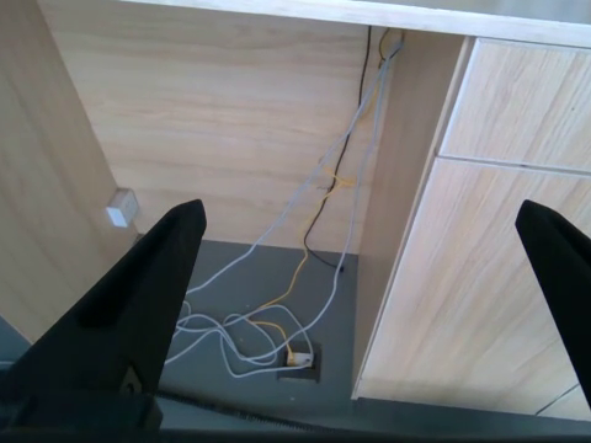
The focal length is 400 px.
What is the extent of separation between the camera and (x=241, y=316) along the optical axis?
121.9 cm

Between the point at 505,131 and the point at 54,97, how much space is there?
98.1cm

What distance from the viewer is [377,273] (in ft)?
2.54

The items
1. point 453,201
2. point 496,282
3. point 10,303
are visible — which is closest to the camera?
point 453,201

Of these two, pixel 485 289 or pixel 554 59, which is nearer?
pixel 554 59

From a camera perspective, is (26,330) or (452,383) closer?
(452,383)

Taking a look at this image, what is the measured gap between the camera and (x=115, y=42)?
3.111ft

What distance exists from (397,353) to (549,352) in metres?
0.27

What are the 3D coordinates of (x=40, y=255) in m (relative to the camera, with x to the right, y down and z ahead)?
(-0.576, 0.079, 1.002)

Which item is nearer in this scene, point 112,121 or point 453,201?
point 453,201

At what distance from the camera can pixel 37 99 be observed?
3.096 feet

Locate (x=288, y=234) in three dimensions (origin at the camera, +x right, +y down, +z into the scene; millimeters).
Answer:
(-14, 44, 1331)

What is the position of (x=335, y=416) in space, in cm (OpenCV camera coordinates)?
(10.6, 49.8, 103.3)

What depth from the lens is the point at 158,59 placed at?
961mm

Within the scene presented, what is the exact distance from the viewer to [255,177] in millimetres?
1171

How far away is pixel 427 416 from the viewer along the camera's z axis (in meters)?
0.97

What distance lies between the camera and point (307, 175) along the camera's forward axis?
1129 mm

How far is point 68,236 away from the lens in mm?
1084

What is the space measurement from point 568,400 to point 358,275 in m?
0.60

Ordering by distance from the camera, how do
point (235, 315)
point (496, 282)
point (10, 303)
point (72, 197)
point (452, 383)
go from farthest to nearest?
point (235, 315) > point (72, 197) > point (10, 303) > point (452, 383) > point (496, 282)

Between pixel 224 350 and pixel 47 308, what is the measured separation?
1.442 feet

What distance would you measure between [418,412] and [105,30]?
1.13 metres

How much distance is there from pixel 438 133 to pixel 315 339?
0.87 metres
